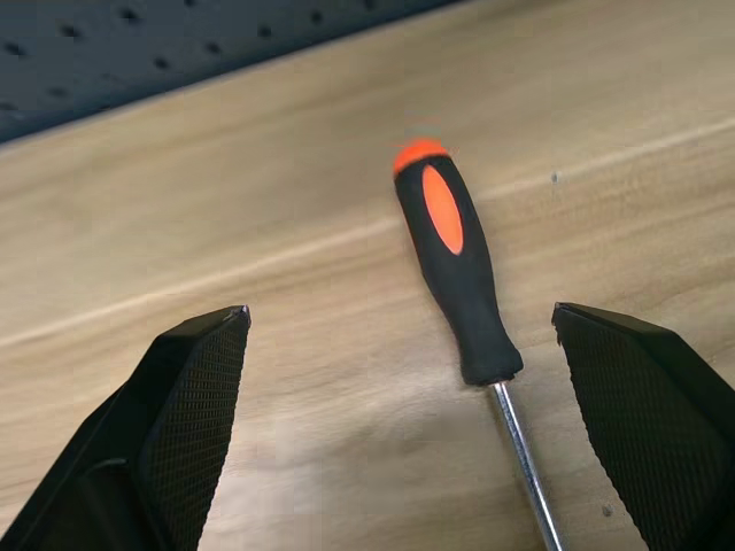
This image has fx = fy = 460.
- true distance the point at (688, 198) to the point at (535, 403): 9.6 centimetres
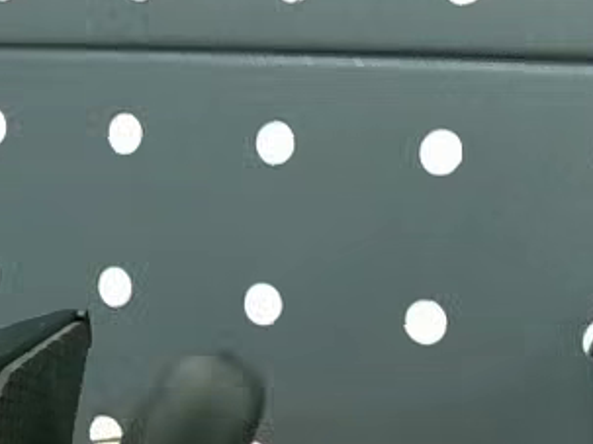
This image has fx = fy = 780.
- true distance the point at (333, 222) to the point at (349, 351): 2.0 centimetres
